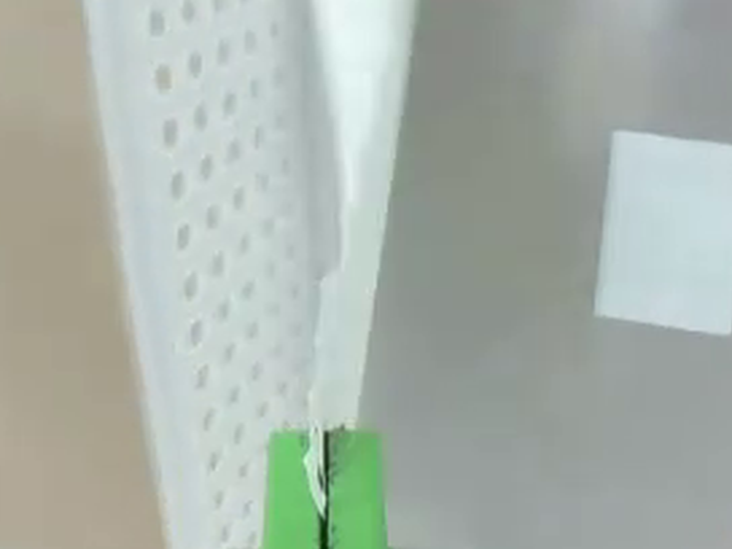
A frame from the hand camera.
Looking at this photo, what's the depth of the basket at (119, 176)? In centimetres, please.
About 19.8 cm.

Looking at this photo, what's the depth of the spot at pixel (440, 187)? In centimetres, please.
About 25.1 cm.

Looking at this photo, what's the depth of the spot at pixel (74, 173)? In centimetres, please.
About 29.5 cm.

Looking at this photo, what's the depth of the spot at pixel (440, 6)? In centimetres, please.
About 23.1 cm.

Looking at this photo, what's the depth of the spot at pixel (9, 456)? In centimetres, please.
About 36.6 cm.

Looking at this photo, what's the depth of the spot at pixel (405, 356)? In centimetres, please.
About 27.7 cm.

